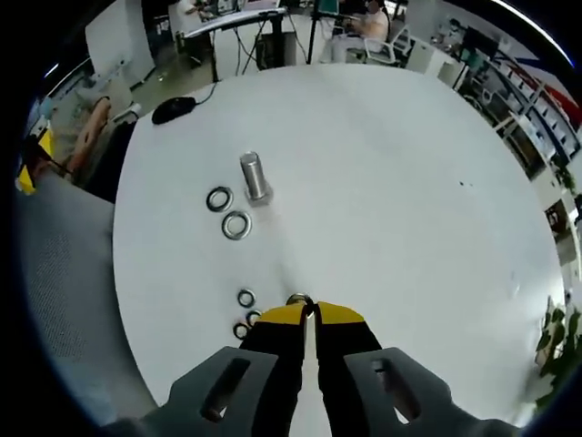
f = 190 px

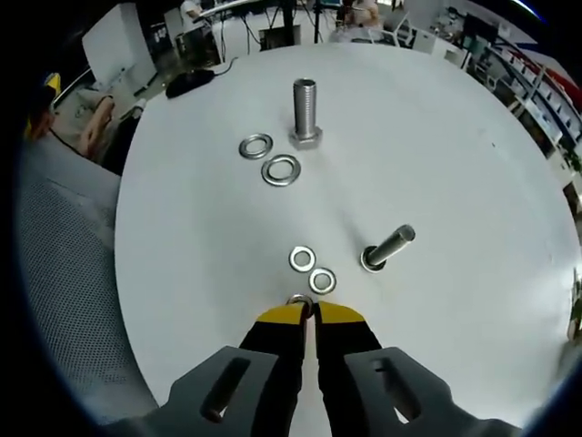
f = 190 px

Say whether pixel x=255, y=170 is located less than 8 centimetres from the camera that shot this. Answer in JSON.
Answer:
{"estimate": false}
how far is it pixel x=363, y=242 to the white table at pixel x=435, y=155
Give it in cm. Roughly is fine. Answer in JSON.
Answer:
{"estimate_cm": 15}
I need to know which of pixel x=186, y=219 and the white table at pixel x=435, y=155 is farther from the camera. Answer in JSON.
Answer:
{"estimate": "white table at pixel x=435, y=155"}
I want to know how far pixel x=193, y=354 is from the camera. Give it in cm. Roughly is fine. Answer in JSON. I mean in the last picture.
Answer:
{"estimate_cm": 10}
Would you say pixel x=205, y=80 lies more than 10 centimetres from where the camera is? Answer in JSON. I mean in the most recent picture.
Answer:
{"estimate": true}
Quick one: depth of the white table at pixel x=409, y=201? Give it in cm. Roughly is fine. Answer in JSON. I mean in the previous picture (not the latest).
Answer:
{"estimate_cm": 24}
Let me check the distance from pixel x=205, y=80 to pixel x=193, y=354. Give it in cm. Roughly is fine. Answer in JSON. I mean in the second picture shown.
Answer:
{"estimate_cm": 42}
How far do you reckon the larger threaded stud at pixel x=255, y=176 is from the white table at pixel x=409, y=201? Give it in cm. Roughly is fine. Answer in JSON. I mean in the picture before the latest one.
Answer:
{"estimate_cm": 20}
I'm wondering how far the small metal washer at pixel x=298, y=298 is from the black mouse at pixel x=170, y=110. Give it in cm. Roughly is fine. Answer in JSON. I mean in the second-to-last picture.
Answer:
{"estimate_cm": 42}
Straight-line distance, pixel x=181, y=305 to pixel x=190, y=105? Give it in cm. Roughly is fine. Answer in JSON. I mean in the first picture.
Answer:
{"estimate_cm": 37}
